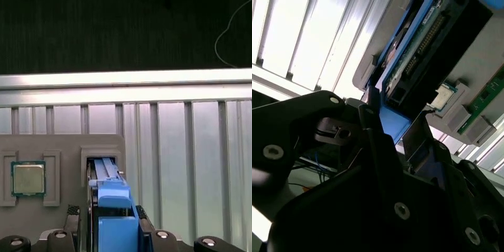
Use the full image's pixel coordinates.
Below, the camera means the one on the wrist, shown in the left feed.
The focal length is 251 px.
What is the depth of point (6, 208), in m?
0.273
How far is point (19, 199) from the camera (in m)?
0.274
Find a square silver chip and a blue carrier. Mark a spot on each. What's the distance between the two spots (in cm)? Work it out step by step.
Square silver chip: pixel (28, 178), depth ≈ 26.3 cm
Blue carrier: pixel (111, 205), depth ≈ 13.4 cm
Gap across the image ≈ 8.0 cm
Depth gap = 26.3 - 13.4 = 12.9 cm
Total distance = sqrt(gap across the image^2 + depth gap^2) = sqrt(8.0^2 + 12.9^2) = 15.2 cm
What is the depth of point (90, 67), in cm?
109.4
